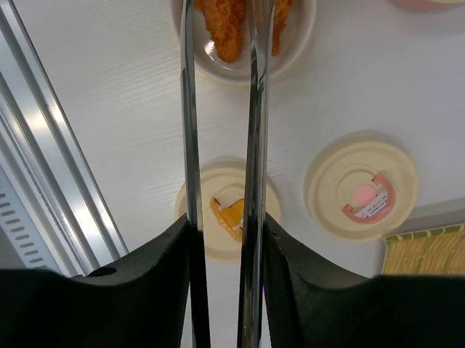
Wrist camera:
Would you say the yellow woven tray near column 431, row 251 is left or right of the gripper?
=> It's right for the yellow woven tray near column 431, row 251.
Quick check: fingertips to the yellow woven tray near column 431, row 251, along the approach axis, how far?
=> 0.057m or so.
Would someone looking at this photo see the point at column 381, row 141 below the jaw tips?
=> No.
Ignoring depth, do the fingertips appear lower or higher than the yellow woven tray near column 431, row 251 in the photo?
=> The fingertips are higher in the photo.
